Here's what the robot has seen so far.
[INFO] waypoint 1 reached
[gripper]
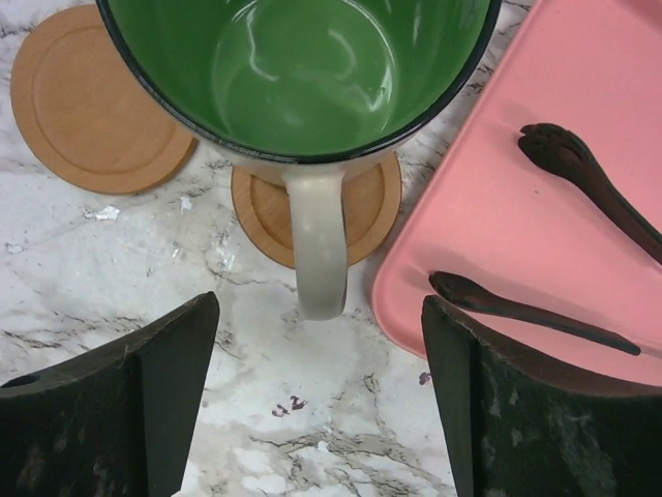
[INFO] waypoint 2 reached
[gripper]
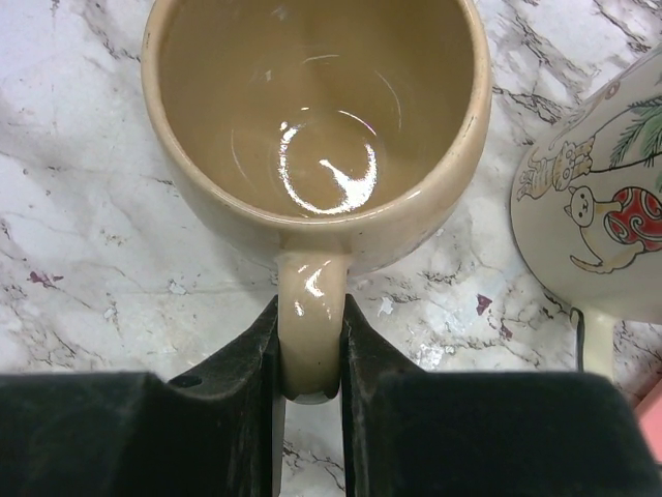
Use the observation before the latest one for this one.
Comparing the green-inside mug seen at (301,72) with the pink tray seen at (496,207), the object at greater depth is the pink tray.
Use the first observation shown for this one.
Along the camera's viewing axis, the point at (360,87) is 0.17 metres out.
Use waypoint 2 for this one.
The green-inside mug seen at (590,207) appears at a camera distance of 0.13 metres.
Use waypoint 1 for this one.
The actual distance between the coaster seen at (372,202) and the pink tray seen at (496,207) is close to 0.07 metres.
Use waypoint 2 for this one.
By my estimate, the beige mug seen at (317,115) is 0.16 metres from the camera.
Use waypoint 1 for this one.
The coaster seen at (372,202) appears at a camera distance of 0.22 metres.
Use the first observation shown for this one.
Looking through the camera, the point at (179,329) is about 0.12 metres away.
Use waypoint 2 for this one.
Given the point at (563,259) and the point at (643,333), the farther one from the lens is the point at (643,333).
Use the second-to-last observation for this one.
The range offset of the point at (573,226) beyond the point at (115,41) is 0.14 metres.
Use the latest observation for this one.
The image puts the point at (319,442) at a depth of 0.18 metres.
